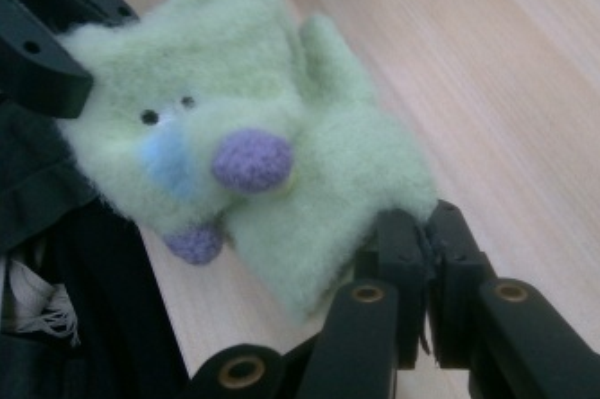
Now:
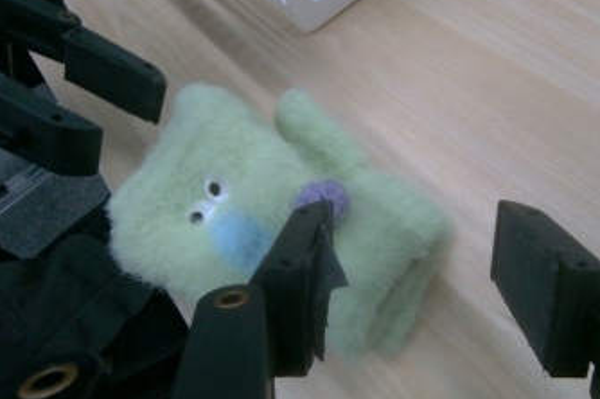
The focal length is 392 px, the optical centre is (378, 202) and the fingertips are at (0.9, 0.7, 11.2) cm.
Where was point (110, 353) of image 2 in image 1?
[44, 235]
